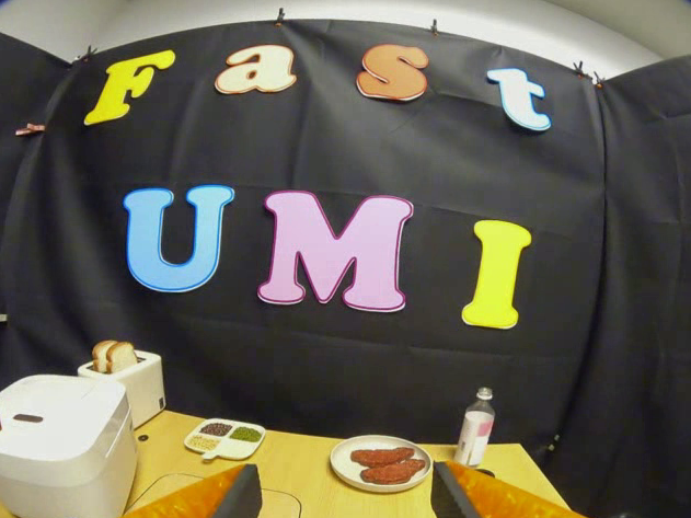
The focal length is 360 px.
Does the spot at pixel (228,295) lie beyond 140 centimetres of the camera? no
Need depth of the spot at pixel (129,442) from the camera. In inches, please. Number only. 15.9
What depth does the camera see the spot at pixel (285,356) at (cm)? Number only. 82.8
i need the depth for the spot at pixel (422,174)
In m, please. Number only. 0.867
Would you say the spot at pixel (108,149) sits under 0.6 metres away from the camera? no
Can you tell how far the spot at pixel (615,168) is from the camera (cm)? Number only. 83.1
